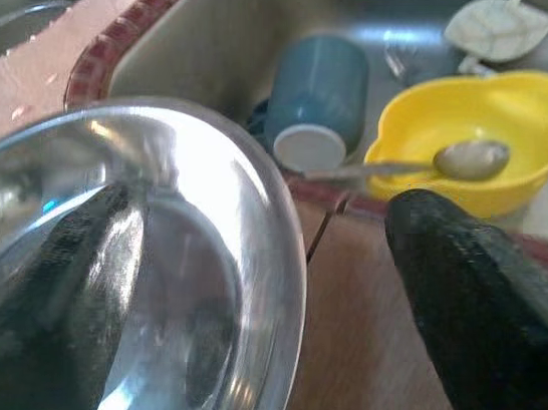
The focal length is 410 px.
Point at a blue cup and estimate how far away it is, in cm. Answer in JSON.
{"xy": [315, 120], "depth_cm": 30.2}
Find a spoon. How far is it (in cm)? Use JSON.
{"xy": [478, 159], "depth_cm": 28.1}
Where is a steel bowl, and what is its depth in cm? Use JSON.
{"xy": [224, 266], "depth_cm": 12.1}
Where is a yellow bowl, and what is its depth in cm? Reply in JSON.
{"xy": [507, 107], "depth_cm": 27.9}
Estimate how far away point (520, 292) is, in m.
0.061
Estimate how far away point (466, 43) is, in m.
0.359
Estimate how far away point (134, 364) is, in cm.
11.8
